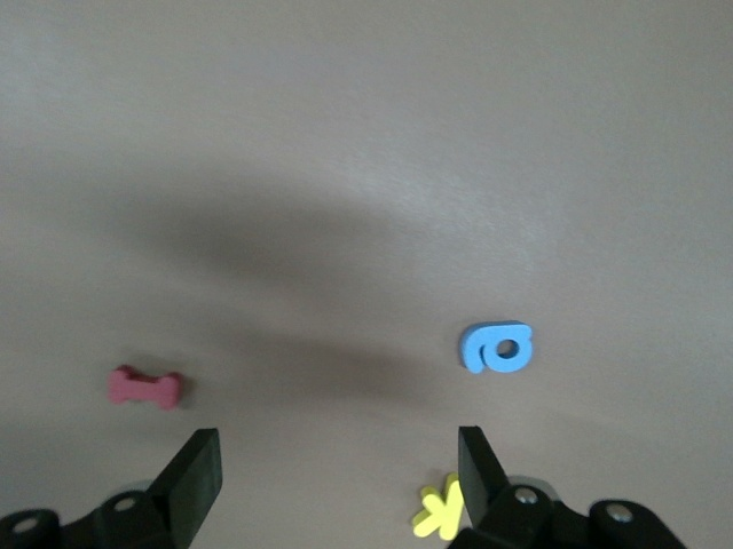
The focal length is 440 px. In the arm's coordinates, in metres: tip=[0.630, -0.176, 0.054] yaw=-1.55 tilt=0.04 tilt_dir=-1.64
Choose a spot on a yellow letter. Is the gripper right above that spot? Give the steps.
Yellow letter: pixel (438, 511)
Going straight down, the gripper lands at: (341, 382)
Gap right in the image: about 0.047 m
Gap up in the image: about -0.067 m
Image right, in the arm's axes = (cos(yaw), sin(yaw)) = (cos(-1.55), sin(-1.55)) = (0.021, -1.000)
Image up, in the arm's axes = (-sin(yaw), cos(yaw)) = (1.000, 0.021)
Move = gap right * image right + gap up * image up = 0.047 * (0.021, -1.000) + (-0.067) * (1.000, 0.021) = (-0.066, -0.048) m
New position = tip + move = (0.630, -0.176) + (-0.066, -0.048) = (0.564, -0.224) m
Distance to move = sqrt((-0.066)^2 + (-0.048)^2) = 0.082 m
Lined up (within 0.02 m)? 0.082 >= 0.02, so no
